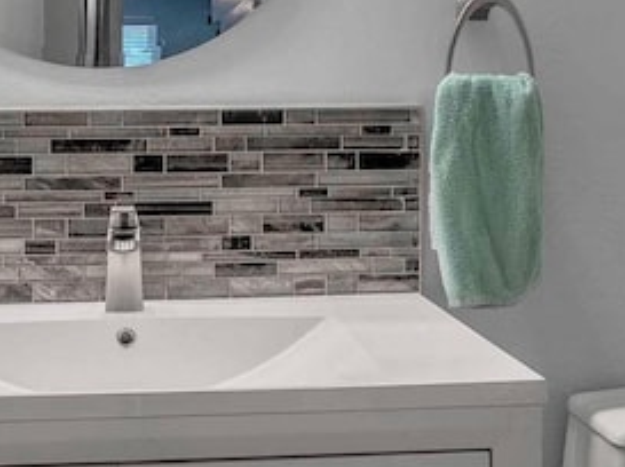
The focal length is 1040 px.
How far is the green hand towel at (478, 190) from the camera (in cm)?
151.8
